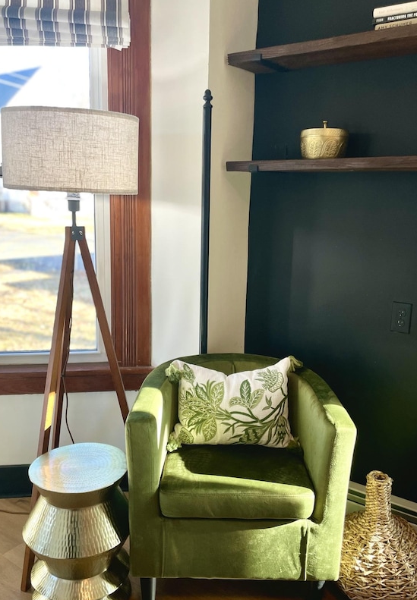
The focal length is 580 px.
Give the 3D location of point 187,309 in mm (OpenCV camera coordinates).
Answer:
(-88, 42, 2480)

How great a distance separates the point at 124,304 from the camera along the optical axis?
2.57 meters

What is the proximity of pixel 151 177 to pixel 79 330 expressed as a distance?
760 millimetres

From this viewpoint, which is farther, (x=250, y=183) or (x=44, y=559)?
(x=250, y=183)

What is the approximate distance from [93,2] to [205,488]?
188 cm

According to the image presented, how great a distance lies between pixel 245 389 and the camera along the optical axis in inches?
82.1

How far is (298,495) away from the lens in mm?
1800

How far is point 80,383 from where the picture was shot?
99.7 inches

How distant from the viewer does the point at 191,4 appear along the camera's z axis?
2253 mm

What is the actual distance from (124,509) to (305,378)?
2.62 ft

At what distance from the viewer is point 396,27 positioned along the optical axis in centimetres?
183

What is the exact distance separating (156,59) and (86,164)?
844mm

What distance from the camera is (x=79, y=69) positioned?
242cm

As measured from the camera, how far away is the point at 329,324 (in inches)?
94.0

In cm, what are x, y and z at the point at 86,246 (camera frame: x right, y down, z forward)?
(-44, -19, 209)

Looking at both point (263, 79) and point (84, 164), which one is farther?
point (263, 79)

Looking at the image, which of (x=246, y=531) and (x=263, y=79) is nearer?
(x=246, y=531)

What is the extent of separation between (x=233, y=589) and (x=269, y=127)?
5.97 ft

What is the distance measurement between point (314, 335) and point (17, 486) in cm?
146

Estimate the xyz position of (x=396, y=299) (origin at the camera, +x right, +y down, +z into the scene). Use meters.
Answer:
(0.72, 0.00, 2.19)

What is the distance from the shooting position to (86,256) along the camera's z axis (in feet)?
6.84
